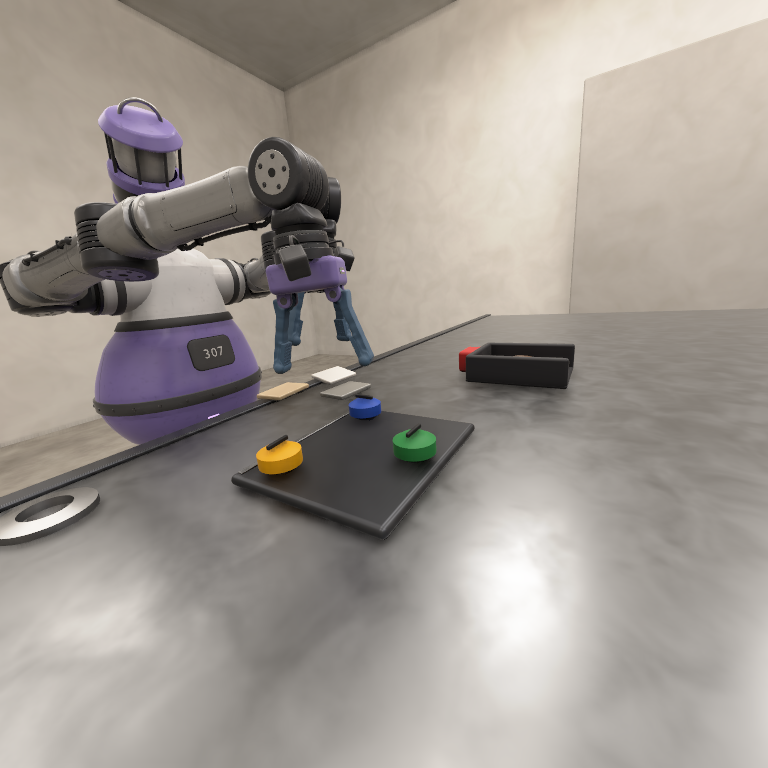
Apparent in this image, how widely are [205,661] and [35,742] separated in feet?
0.265

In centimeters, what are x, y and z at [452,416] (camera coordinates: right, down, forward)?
(11.4, 5.4, 57.1)

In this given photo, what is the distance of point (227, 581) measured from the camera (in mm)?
273

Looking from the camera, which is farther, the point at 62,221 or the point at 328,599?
the point at 62,221

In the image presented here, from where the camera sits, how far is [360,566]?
0.910 feet

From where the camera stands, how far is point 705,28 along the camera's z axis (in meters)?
2.882

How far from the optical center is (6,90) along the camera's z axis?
2822 mm

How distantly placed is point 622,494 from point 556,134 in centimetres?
452.2

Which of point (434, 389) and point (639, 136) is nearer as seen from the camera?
point (434, 389)

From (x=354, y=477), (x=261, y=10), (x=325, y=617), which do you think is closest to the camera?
(x=325, y=617)

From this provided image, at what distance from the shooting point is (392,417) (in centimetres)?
55.0

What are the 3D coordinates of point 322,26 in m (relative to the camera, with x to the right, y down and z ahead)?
(-0.707, -4.109, 3.936)

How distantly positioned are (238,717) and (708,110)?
4.591 m

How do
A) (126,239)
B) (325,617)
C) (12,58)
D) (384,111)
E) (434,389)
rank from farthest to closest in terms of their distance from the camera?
(384,111)
(12,58)
(434,389)
(126,239)
(325,617)

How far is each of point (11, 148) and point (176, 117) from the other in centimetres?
168.1

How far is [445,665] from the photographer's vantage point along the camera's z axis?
201 millimetres

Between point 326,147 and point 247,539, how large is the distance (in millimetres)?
5965

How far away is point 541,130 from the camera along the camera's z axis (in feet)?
11.958

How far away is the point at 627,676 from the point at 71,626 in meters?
0.362

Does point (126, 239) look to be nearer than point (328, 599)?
No

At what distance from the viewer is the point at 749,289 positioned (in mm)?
3022

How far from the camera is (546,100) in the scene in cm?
355.6

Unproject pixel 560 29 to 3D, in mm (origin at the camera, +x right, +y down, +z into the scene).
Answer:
(1729, -3472, 3353)
